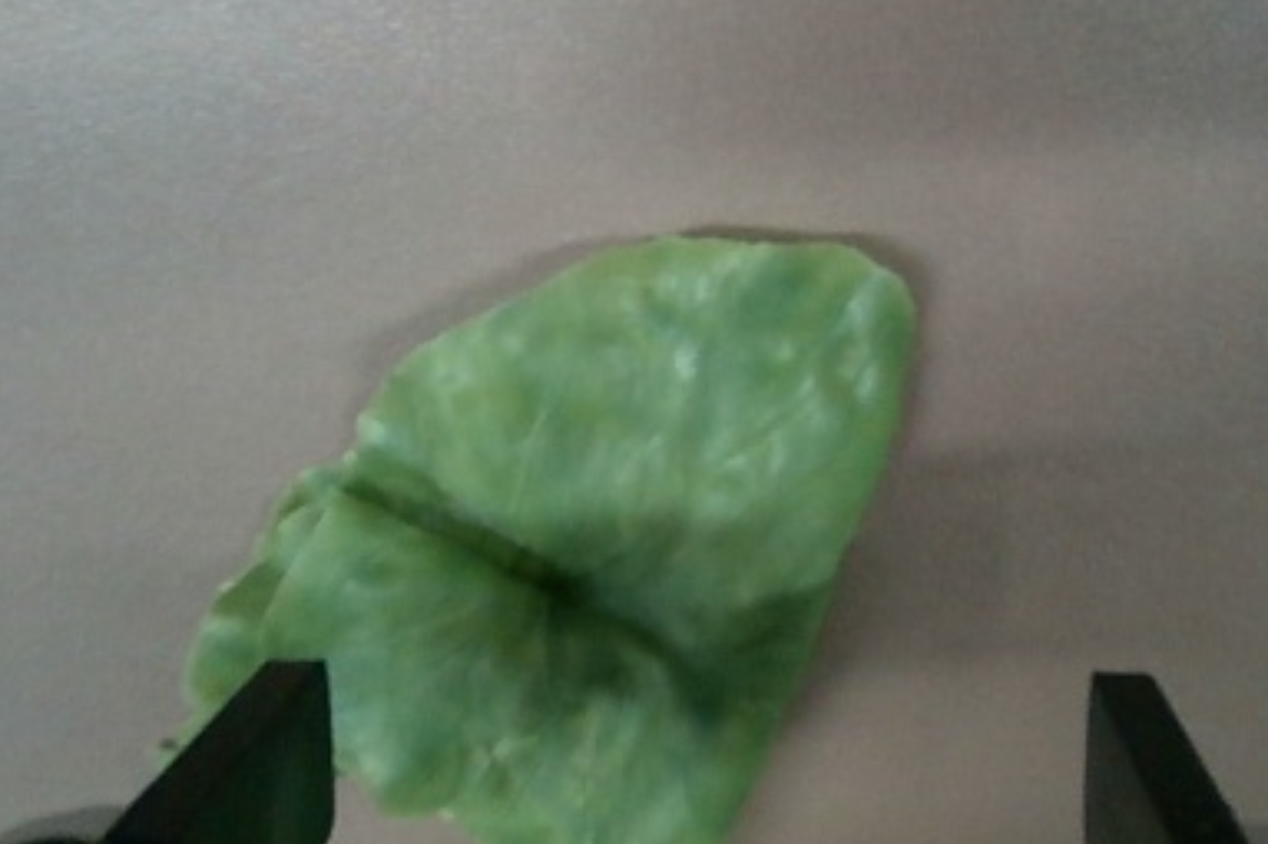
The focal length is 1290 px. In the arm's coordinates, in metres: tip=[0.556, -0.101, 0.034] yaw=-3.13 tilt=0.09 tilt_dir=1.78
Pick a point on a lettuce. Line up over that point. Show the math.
Lettuce: pixel (577, 551)
Spot straight below the gripper: (717, 654)
Error right in the image ≈ -0.021 m
Error up in the image ≈ 0.013 m
Image right, in the arm's axes = (cos(yaw), sin(yaw)) = (cos(-3.13), sin(-3.13)) = (-1.000, -0.012)
Image up, in the arm's axes = (-sin(yaw), cos(yaw)) = (0.012, -1.000)
Move = error right × image right + error up × image up = -0.021 × (-1.000, -0.012) + 0.013 × (0.012, -1.000) = (0.021, -0.013) m
Goal = tip + move = (0.556, -0.101) + (0.021, -0.013) = (0.577, -0.114) m
Length of the move = √(0.021² + (-0.013)²) = 0.025 m
Lined up to begin with (within 0.02 m)? 0.025 ≥ 0.02, so no
